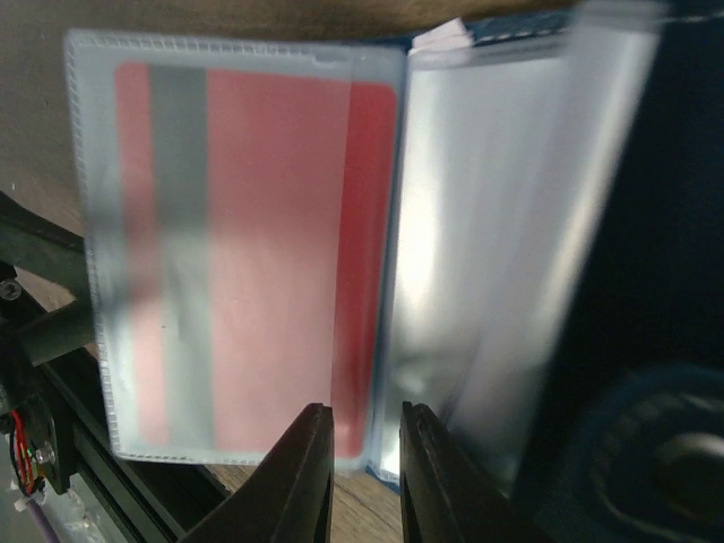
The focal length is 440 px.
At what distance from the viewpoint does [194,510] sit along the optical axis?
0.201 metres

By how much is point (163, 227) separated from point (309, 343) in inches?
1.54

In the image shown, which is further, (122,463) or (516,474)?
(122,463)

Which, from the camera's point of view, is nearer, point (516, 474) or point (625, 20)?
point (625, 20)

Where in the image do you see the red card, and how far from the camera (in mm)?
[272,260], 93 mm

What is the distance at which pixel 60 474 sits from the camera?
27.8 cm

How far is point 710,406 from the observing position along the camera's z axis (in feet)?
0.217

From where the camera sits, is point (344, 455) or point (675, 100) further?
point (344, 455)

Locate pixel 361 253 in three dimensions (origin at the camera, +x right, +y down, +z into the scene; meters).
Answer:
(0.000, -0.004, 0.091)

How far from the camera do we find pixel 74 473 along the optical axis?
282 mm

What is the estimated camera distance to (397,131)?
8.5 cm

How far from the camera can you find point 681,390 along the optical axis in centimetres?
6.8

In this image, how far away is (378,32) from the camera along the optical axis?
0.302 feet

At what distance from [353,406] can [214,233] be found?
0.162ft

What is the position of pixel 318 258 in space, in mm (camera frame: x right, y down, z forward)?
(-9, -3, 92)

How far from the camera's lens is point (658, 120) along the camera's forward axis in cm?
6.4

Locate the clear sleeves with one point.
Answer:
(487, 226)

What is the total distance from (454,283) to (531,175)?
0.024m
